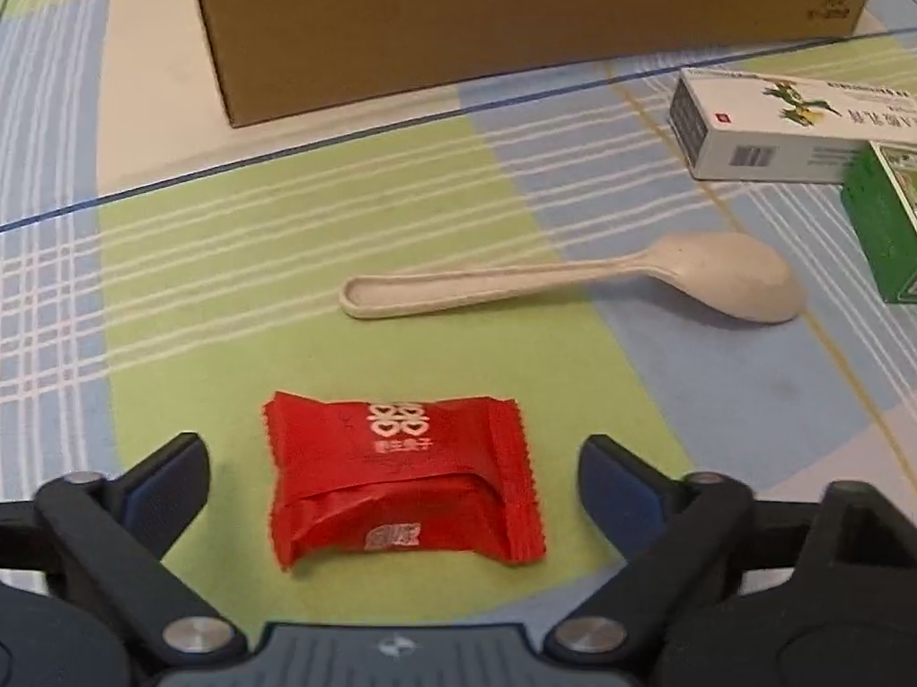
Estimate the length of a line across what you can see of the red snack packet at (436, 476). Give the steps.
True size ≈ 6.2 cm
Edges: (278, 480), (531, 475)
Size in the image = √((531 − 278)² + (480 − 475)²) = 253 px
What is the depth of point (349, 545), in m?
0.15
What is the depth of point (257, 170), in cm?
23.7
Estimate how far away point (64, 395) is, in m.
0.18
